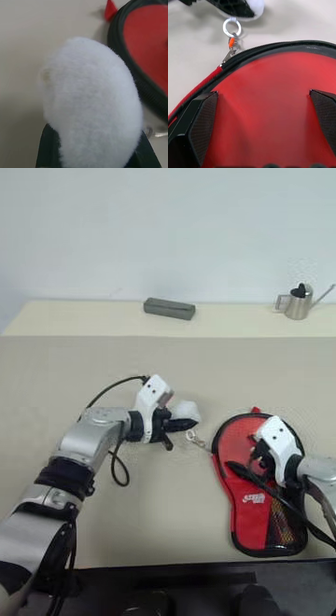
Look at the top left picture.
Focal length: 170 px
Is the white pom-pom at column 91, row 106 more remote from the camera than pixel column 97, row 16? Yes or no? No
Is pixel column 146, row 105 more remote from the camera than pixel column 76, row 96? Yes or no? Yes
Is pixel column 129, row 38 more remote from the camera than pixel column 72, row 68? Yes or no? Yes
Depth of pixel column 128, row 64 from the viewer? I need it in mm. 148
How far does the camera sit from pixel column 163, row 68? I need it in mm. 154
